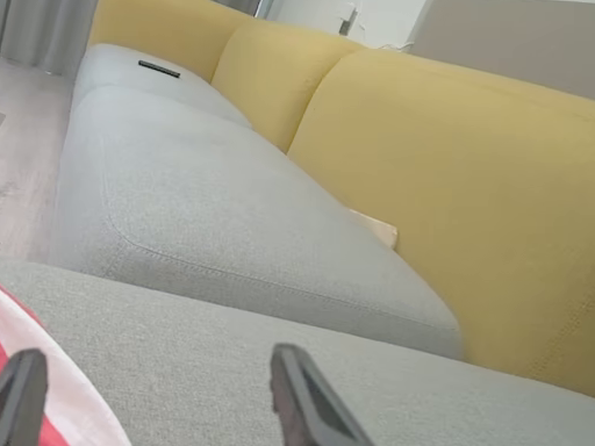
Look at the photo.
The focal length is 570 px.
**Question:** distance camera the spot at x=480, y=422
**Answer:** 0.46 m

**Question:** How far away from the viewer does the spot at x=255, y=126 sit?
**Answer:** 2.06 m

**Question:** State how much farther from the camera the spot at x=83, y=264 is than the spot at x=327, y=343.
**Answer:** 0.16 m

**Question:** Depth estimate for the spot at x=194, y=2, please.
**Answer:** 2.82 m

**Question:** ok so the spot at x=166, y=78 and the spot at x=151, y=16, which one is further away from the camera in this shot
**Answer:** The spot at x=151, y=16

